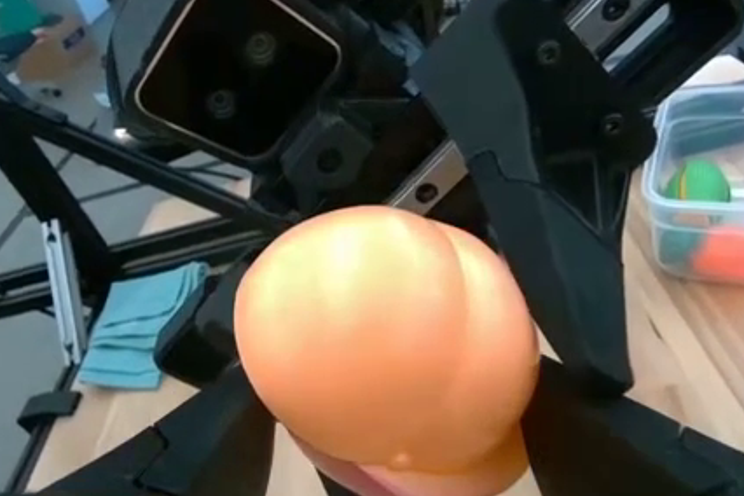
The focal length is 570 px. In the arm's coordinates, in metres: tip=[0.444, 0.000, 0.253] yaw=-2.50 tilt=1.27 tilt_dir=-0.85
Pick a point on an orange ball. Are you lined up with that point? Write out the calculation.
Orange ball: pixel (386, 330)
Spot straight below the gripper: (408, 377)
Offset right in the image: about 0.002 m
Offset up in the image: about -0.016 m (as if seen from straight overhead; perspective puts the point's pixel above the landing spot)
Image right, in the arm's axes = (cos(yaw), sin(yaw)) = (cos(-2.50), sin(-2.50)) = (-0.801, -0.598)
Image up, in the arm's axes = (-sin(yaw), cos(yaw)) = (0.598, -0.801)
Move = offset right * image right + offset up * image up = 0.002 * (-0.801, -0.598) + (-0.016) * (0.598, -0.801) = (-0.011, 0.012) m
Target = tip + move = (0.444, 0.000) + (-0.011, 0.012) = (0.433, 0.012) m
Distance to move = sqrt((-0.011)^2 + 0.012^2) = 0.016 m
Lined up (within 0.02 m)? 0.016 < 0.02, so yes
